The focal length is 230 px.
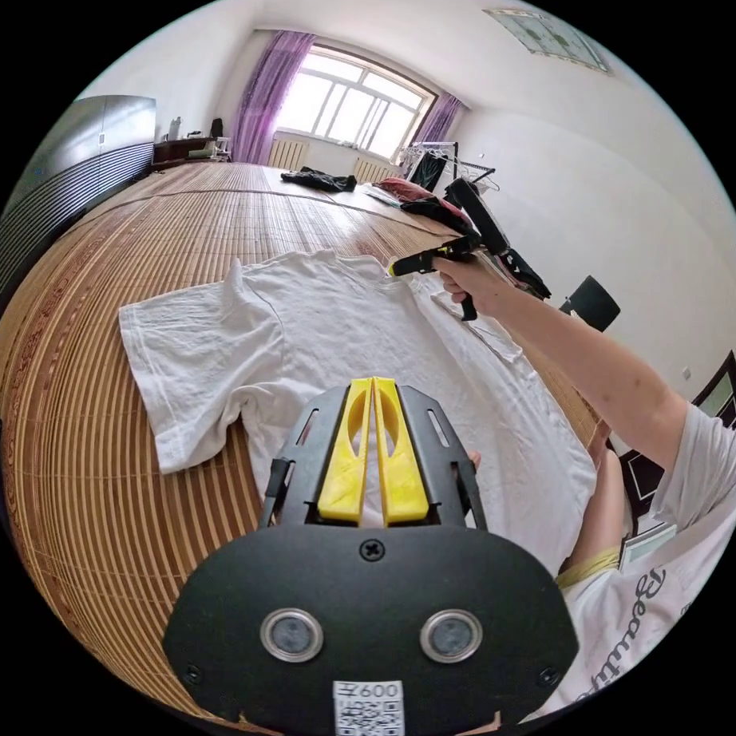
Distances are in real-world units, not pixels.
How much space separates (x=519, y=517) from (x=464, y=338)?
0.38m

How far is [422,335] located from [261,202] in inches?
27.83

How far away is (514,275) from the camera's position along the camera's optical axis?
3.026 feet

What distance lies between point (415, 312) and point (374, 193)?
1.34m

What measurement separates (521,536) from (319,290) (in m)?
0.54

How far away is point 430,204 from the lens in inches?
47.09

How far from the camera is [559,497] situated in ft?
0.97

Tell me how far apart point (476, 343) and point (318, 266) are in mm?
392

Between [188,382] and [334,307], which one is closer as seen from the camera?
[188,382]

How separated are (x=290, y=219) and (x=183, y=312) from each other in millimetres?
477

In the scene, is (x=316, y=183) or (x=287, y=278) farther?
(x=316, y=183)

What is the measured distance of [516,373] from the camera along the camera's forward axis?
49.2 cm

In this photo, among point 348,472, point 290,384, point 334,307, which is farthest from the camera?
point 334,307

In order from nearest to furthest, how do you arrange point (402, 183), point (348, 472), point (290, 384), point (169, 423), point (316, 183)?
point (348, 472), point (169, 423), point (290, 384), point (316, 183), point (402, 183)

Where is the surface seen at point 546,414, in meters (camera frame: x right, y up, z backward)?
(0.434, -0.108, -0.440)

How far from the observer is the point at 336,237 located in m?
0.58

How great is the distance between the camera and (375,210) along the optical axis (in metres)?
0.94

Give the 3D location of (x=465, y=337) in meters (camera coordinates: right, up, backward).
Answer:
(0.225, 0.073, -0.492)

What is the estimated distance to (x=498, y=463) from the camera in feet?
1.00

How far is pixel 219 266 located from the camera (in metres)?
0.35

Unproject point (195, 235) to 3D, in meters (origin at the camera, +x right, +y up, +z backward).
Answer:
(-0.396, 0.308, -0.379)

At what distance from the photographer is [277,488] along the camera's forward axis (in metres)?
0.07

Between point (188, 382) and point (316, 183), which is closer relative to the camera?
point (188, 382)
